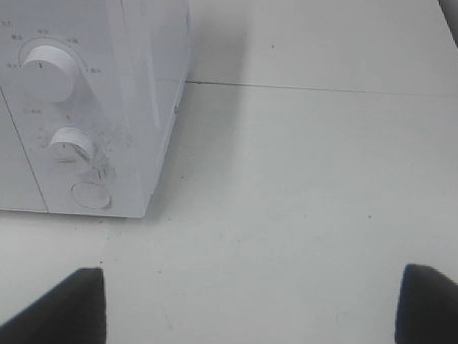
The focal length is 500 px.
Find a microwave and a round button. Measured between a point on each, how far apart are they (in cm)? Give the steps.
Microwave: at (60, 44), depth ~ 35.2 cm
Round button: at (48, 69), depth ~ 34.8 cm
Gap across the image ~ 2.0 cm
Depth gap = 35.2 - 34.8 = 0.4 cm
Distance = sqrt(gap across the image**2 + depth gap**2) = sqrt(2.0**2 + 0.4**2) = 2.0 cm
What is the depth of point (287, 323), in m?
0.430
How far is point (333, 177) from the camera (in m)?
0.555
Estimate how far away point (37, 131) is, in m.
0.412
